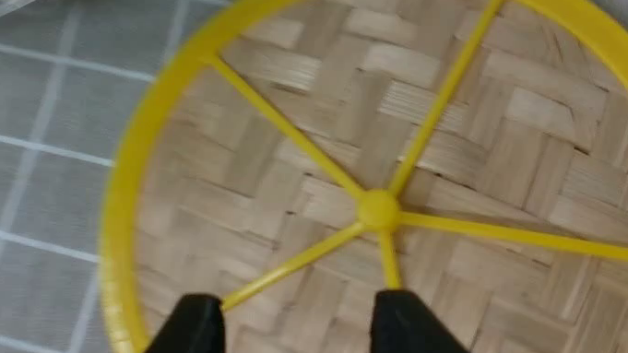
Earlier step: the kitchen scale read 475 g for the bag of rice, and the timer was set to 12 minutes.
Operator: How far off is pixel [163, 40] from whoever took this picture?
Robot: approx. 36.8 cm
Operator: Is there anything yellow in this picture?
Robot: Yes, there is something yellow in the picture.
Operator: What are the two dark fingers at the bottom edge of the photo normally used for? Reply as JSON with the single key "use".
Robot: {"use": "gripping and holding objects"}
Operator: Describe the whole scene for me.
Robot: A round woven item with a yellow rim fills most of the view, with yellow spokes meeting at a small hub over its tan weave. It rests on a grey surface with a grid of lighter lines. Two dark gripper fingers show at the bottom edge.
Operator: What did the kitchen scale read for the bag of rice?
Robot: The kitchen scale read 475 g.
